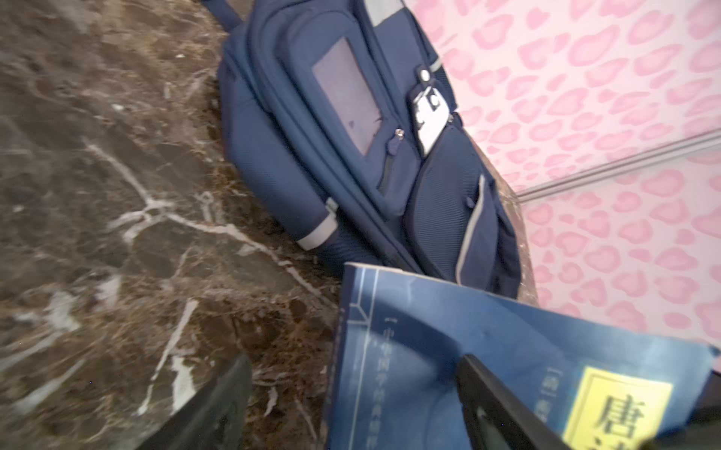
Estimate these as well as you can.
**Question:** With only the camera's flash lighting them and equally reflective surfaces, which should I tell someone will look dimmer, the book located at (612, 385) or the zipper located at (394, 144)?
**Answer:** The zipper

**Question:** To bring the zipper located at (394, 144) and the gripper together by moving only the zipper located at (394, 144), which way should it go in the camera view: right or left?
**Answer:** Left

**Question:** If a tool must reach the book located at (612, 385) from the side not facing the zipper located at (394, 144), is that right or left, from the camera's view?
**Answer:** Right

